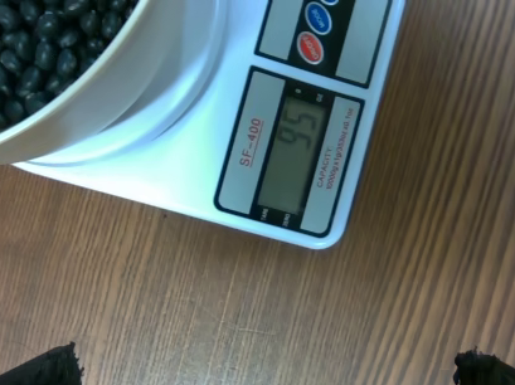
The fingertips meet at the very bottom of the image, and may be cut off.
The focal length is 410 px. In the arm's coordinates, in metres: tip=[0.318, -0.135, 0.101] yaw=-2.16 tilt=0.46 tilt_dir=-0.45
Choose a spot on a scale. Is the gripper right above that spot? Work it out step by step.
Scale: at (234, 149)
Where the gripper would land: (292, 294)
Gap right in the image ≈ -0.026 m
Gap up in the image ≈ 0.069 m
Image right, in the arm's axes = (cos(yaw), sin(yaw)) = (cos(-2.16), sin(-2.16)) = (-0.556, -0.831)
Image up, in the arm's axes = (-sin(yaw), cos(yaw)) = (0.831, -0.556)
Move = gap right * image right + gap up * image up = -0.026 * (-0.556, -0.831) + 0.069 * (0.831, -0.556) = (0.072, -0.017) m
Goal = tip + move = (0.318, -0.135) + (0.072, -0.017) = (0.390, -0.152) m
Length of the move = sqrt(0.072^2 + (-0.017)^2) = 0.074 m
Lined up (within 0.02 m)? 0.074 >= 0.02, so no
